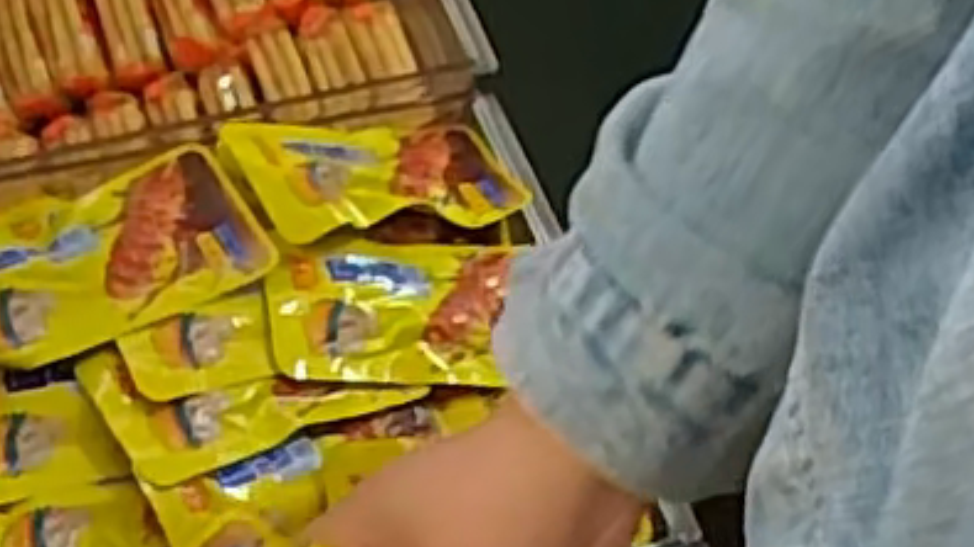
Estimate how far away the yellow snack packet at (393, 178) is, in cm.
65.4
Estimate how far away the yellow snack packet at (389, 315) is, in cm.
62.5
